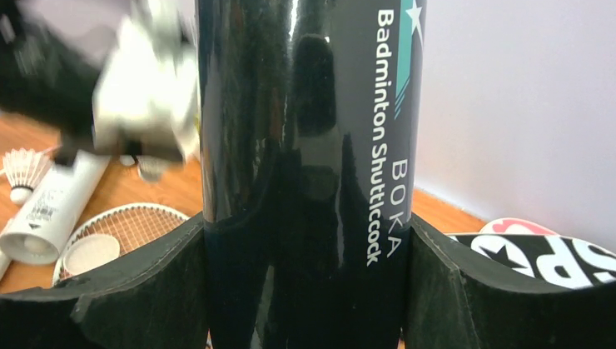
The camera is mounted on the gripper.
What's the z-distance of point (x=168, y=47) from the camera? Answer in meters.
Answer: 0.187 meters
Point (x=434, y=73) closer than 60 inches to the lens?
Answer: yes
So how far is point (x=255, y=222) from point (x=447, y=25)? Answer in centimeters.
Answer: 60.5 centimeters
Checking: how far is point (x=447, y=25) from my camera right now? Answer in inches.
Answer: 23.0 inches
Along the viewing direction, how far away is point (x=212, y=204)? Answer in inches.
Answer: 3.9 inches
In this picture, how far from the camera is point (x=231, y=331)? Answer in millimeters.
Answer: 105 millimeters
